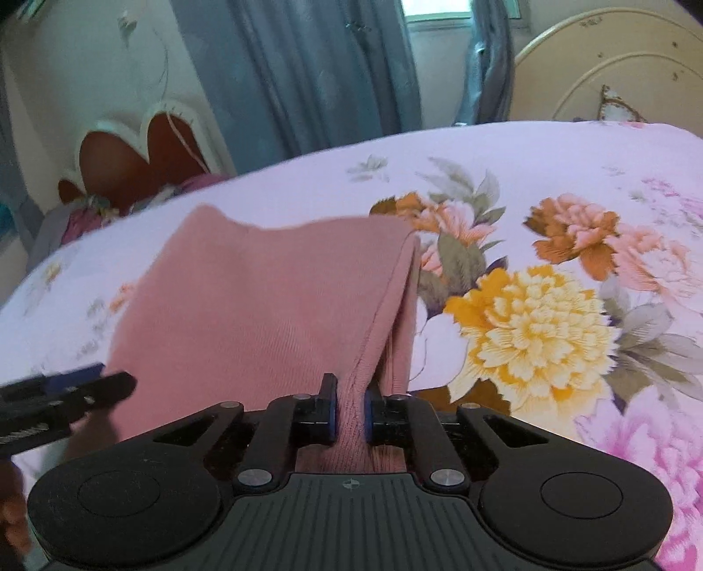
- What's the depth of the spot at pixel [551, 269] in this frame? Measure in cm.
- about 21.3 centimeters
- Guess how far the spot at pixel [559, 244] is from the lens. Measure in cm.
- about 22.7 centimeters
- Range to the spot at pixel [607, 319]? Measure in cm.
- about 17.0 centimeters
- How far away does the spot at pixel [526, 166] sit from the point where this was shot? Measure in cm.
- about 31.6 centimeters
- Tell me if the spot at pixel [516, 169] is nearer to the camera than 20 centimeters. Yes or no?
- no
